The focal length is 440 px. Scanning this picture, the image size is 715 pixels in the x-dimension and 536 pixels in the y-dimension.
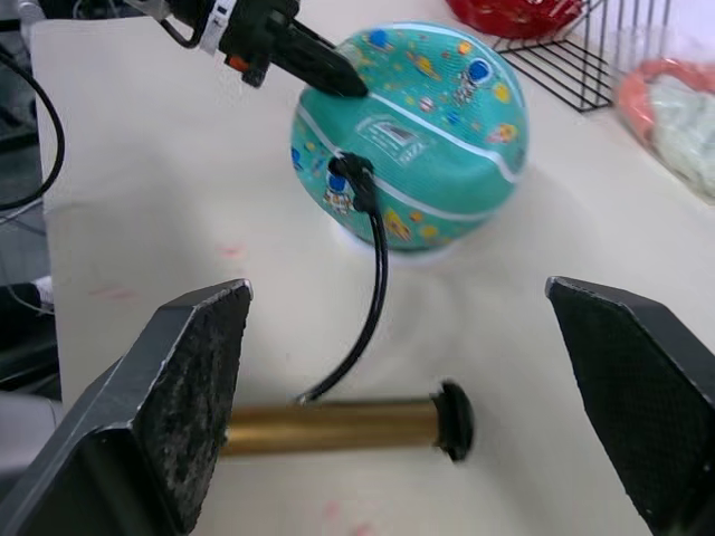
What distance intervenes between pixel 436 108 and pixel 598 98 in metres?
0.408

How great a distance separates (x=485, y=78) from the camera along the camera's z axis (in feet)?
0.945

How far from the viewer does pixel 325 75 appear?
30.6 cm

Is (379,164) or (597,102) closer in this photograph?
(379,164)

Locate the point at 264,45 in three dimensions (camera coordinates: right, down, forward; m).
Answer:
(-0.060, -0.146, 0.289)

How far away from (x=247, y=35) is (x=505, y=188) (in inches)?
7.94

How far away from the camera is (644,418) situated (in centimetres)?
7.0

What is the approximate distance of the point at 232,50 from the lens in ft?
0.946

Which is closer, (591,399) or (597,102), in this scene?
(591,399)

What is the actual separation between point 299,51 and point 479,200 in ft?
0.524

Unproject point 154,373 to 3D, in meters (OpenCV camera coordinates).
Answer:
(-0.028, 0.015, 0.061)

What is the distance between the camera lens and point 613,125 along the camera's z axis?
548 millimetres

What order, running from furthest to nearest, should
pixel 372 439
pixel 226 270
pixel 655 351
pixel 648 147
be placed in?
pixel 648 147
pixel 226 270
pixel 372 439
pixel 655 351

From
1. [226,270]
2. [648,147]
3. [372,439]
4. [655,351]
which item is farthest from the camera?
[648,147]

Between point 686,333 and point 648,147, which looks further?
point 648,147

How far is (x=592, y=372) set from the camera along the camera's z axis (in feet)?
0.278

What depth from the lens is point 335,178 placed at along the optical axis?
0.301 m

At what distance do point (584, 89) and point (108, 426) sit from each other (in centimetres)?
68.7

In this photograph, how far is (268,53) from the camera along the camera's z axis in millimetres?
293

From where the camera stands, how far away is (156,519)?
0.206ft

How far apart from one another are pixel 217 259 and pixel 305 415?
0.163 metres

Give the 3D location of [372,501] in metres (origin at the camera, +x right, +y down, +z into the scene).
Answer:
(0.011, 0.135, 0.245)
